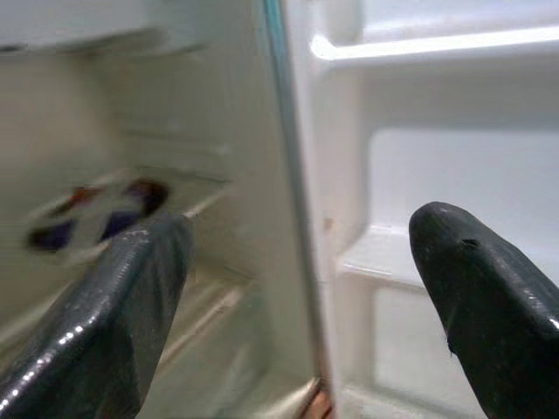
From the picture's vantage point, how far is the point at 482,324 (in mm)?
69

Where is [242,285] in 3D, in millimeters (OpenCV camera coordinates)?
(-63, 120, 572)

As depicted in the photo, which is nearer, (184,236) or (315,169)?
(184,236)

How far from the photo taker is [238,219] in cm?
53.4

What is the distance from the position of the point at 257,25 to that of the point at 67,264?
302 millimetres

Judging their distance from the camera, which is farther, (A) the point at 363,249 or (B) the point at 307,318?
(B) the point at 307,318

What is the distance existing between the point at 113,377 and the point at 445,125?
0.361 metres

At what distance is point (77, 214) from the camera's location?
1.360 ft

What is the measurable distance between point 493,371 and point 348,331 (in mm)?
496

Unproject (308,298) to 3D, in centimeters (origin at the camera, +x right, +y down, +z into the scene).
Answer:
(4.2, 13.2, 53.6)

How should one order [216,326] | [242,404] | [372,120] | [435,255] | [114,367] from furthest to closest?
1. [242,404]
2. [216,326]
3. [372,120]
4. [435,255]
5. [114,367]

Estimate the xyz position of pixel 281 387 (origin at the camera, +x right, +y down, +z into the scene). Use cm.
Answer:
(0.1, 33.2, 66.4)

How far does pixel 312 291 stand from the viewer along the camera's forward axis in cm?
52.3

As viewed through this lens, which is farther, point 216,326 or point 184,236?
point 216,326

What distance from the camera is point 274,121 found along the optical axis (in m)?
0.401

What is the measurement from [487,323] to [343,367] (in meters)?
0.577

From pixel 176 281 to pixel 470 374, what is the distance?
70 mm

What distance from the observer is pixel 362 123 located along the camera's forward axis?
0.374m

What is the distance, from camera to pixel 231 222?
1.790 feet

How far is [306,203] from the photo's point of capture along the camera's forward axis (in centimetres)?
44.4

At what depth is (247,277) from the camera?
0.595m

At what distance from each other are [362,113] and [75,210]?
1.158 feet

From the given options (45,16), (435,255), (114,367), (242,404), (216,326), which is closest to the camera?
(114,367)
